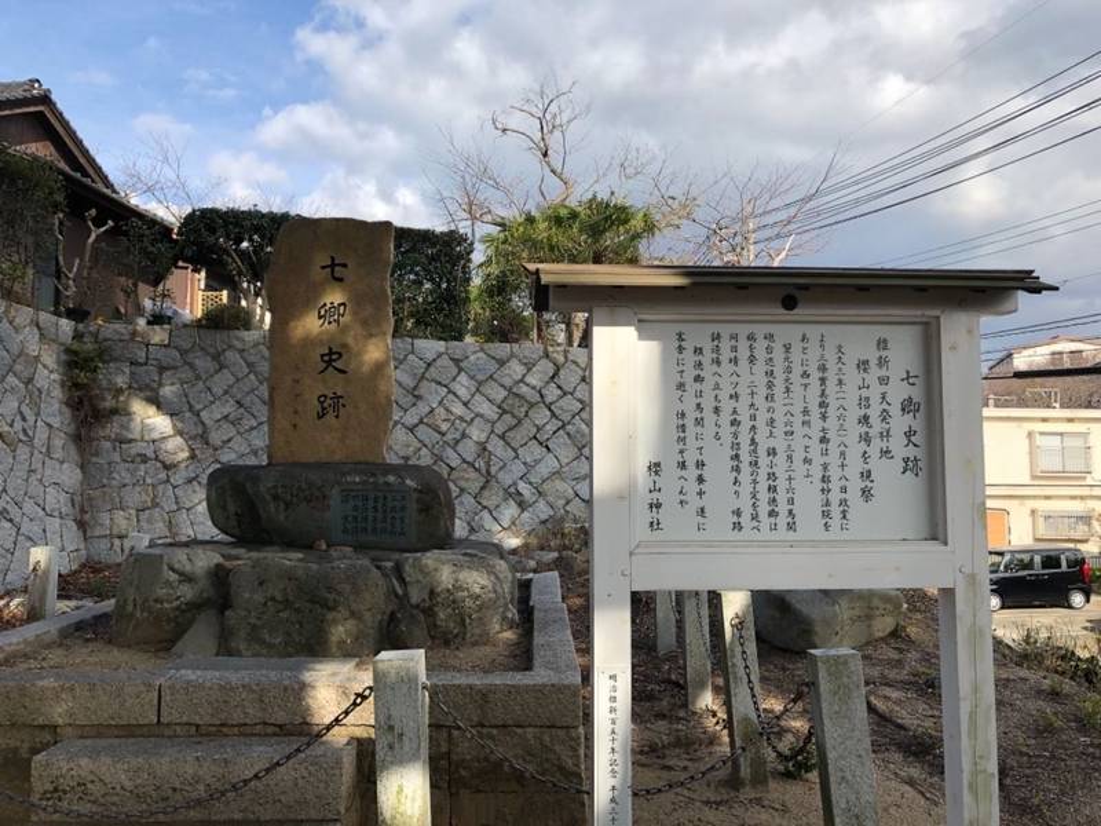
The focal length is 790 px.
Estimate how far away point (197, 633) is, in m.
4.270
